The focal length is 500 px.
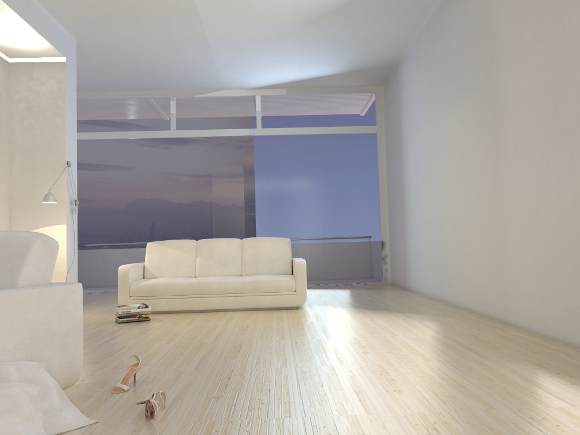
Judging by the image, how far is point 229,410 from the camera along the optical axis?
7.48ft

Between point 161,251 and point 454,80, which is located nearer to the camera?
point 454,80

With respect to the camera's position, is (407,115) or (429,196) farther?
(407,115)

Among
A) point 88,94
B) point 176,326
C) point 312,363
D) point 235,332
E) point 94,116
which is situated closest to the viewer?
point 312,363

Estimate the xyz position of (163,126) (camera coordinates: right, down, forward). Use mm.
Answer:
(-3724, -2703, 14842)

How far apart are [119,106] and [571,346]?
8648mm

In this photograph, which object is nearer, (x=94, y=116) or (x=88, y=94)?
(x=88, y=94)

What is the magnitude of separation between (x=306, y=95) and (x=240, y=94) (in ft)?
3.92

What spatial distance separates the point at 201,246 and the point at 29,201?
2228 mm

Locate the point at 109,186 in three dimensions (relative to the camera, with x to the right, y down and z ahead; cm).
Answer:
(-475, -81, 1322)

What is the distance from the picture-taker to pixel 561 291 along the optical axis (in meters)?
3.56

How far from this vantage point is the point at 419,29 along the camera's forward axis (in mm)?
6730

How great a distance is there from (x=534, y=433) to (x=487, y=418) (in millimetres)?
205

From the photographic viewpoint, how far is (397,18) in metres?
6.39

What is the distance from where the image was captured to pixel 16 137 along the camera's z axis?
6372mm

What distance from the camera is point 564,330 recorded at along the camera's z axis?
354 centimetres

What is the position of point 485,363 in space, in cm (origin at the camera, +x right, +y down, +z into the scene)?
(117, 87, 301)

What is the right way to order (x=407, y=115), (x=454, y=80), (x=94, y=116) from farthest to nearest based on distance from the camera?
1. (x=94, y=116)
2. (x=407, y=115)
3. (x=454, y=80)

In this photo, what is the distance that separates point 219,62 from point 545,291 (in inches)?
227

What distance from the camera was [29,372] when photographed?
215 centimetres

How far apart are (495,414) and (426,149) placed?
4.91 m

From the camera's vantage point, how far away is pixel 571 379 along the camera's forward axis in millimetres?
2606

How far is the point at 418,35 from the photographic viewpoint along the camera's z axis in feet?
22.4
